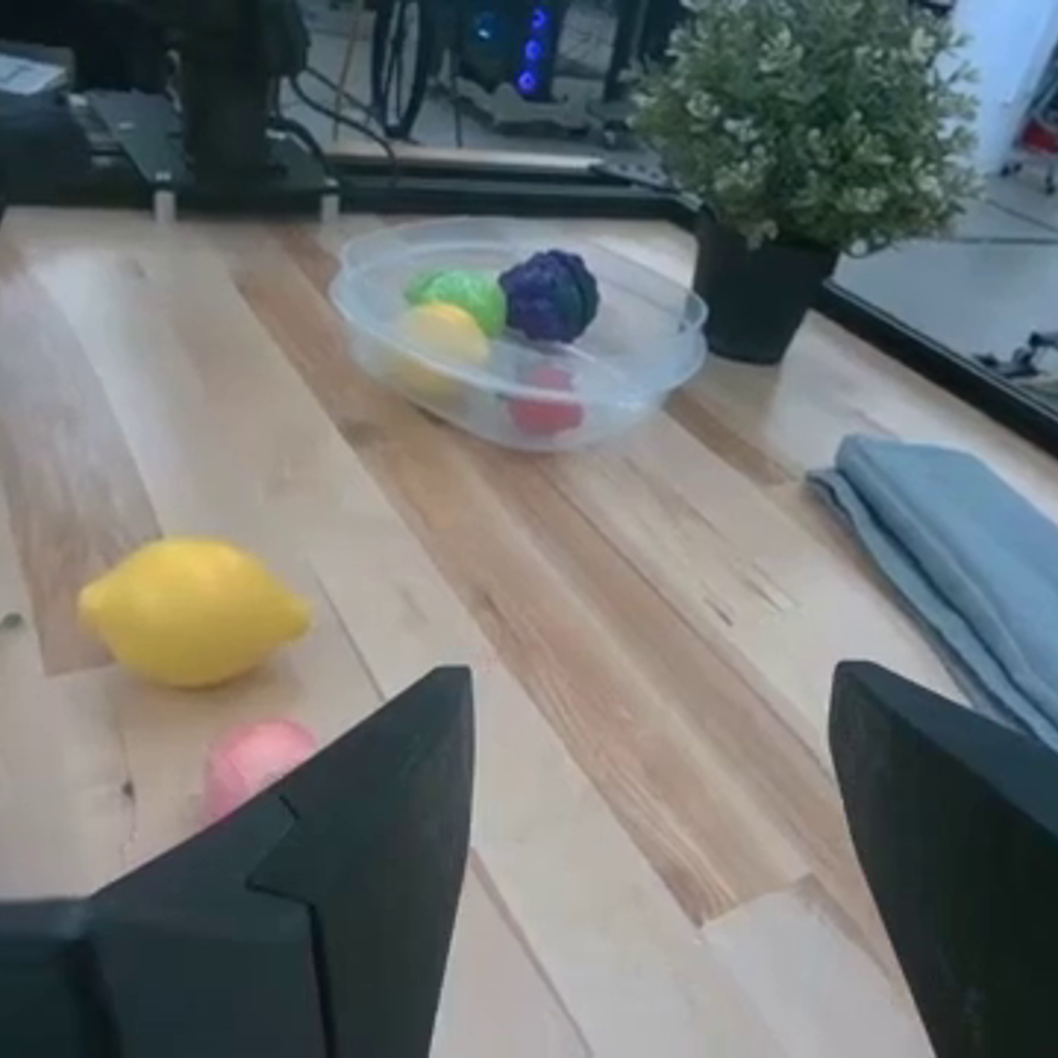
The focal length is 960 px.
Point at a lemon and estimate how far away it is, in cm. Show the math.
Pixel: (192, 612)
Edges: (122, 661), (260, 562)
Span in pixels = √((260 − 122)² + (661 − 562)²) = 170 px
Real span ≈ 4.6 cm
Distance from the camera = focal length × real span / span in pixels = 960 × 4.6 / 170 = 26.0 cm
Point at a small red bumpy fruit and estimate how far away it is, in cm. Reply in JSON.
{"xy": [545, 415], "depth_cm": 42.3}
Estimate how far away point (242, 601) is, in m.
0.270
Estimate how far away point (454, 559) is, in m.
0.362
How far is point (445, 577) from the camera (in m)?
0.352
